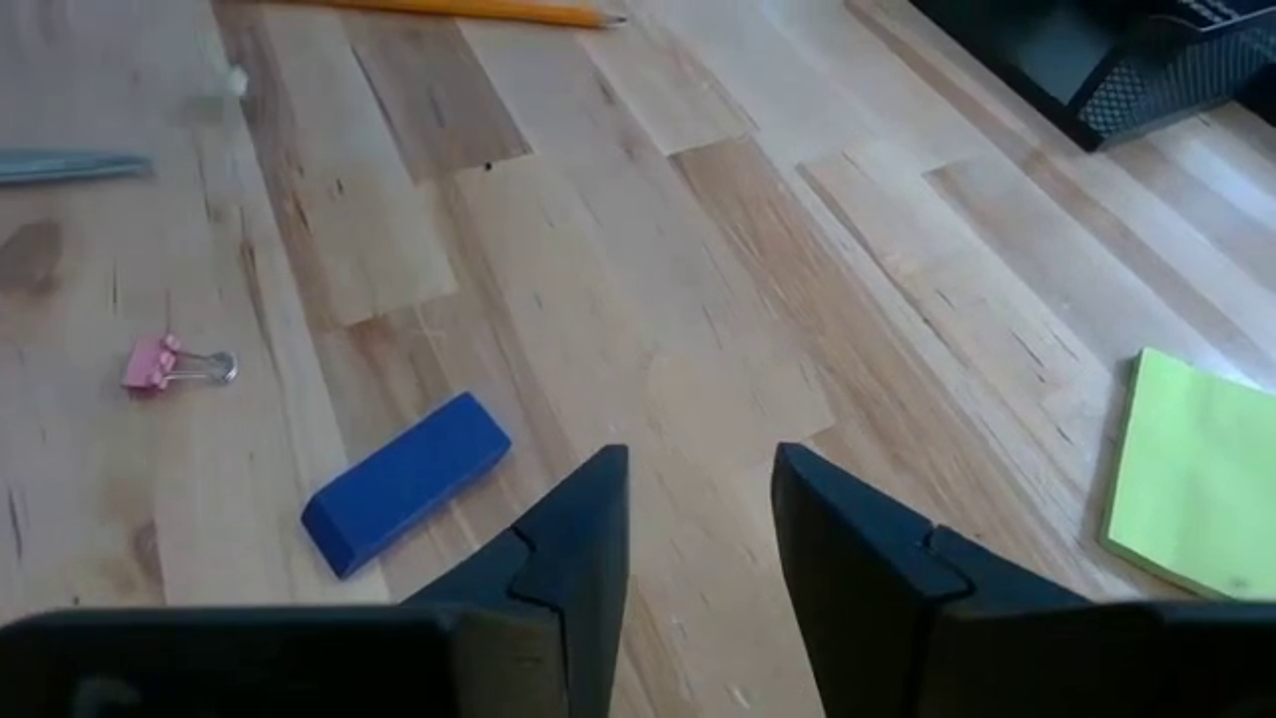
After rotating the image 360 degrees, does the pink binder clip appear to the left of the small purple-blue block @ (365, 509)?
Yes
Of the two ends of the x-interval covering the small purple-blue block @ (365, 509) and the pink binder clip, which, right or left, is set by the pink binder clip?
Left
